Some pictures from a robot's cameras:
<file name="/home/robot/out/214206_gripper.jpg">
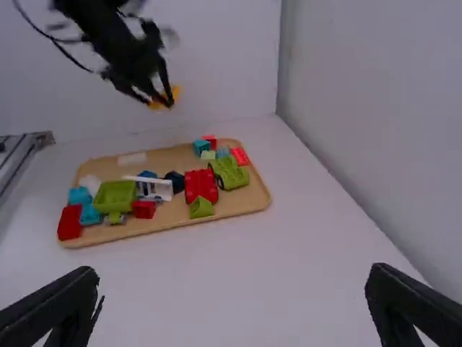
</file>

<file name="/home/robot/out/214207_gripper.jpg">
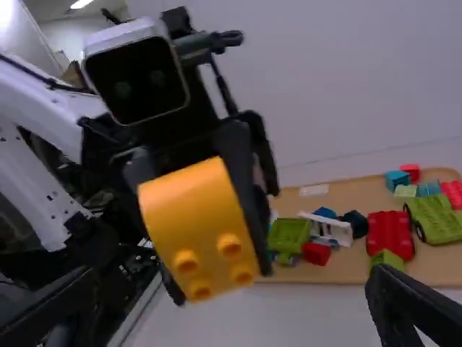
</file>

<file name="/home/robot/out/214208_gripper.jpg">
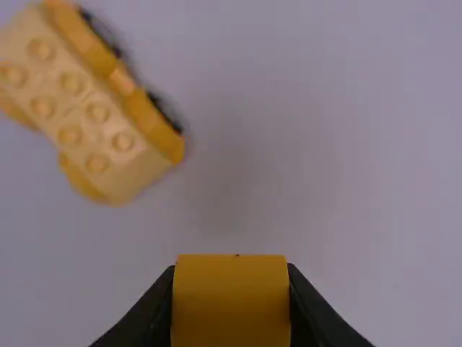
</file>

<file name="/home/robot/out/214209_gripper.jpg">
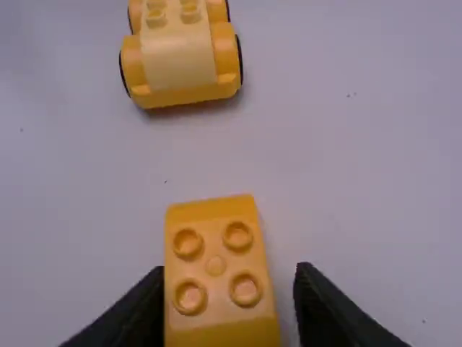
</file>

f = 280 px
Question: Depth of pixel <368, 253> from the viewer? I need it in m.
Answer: Pixel <368, 253> lies at roughly 0.107 m from the camera.

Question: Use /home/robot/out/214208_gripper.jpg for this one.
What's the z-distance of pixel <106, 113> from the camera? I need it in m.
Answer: The estimated depth of pixel <106, 113> from the camera is 0.122 m.

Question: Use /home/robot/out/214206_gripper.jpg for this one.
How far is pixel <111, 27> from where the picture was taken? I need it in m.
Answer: The estimated depth of pixel <111, 27> from the camera is 0.387 m.

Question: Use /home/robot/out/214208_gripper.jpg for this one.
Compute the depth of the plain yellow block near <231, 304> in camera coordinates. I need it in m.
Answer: The plain yellow block near <231, 304> has a depth from the camera of 0.077 m.

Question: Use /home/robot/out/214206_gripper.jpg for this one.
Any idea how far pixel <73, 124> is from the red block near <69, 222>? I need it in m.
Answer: Between pixel <73, 124> and the red block near <69, 222>, the distance is 0.363 m.

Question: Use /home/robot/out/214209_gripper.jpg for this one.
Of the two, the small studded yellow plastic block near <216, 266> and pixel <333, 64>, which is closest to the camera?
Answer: Of pixel <333, 64> and the small studded yellow plastic block near <216, 266>, the one nearer the lens is the small studded yellow plastic block near <216, 266>.

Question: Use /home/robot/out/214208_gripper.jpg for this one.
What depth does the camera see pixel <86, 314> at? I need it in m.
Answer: The estimated depth of pixel <86, 314> from the camera is 0.186 m.

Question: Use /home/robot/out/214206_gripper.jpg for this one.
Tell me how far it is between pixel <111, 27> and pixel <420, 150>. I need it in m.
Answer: The vector from pixel <111, 27> to pixel <420, 150> has a length of 0.472 m.

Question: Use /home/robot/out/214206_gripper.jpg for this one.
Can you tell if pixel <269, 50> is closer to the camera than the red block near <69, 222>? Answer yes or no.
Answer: no

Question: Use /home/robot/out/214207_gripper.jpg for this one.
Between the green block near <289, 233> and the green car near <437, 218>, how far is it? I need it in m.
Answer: The green car near <437, 218> and the green block near <289, 233> are 0.221 m apart.

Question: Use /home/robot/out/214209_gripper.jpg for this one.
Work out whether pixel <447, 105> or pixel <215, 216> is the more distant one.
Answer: Of pixel <447, 105> and pixel <215, 216>, the camera is farther from pixel <447, 105>.

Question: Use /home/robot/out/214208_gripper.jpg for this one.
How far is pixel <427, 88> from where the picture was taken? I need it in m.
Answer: The distance from the camera to pixel <427, 88> is 0.173 m.

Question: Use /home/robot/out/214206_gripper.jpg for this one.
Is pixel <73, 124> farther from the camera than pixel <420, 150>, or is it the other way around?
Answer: For pixel <73, 124> versus pixel <420, 150>, the deeper object is pixel <73, 124>.

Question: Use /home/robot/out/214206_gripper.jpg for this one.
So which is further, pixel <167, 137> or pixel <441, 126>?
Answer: Between pixel <167, 137> and pixel <441, 126>, the object deeper in the scene is pixel <167, 137>.

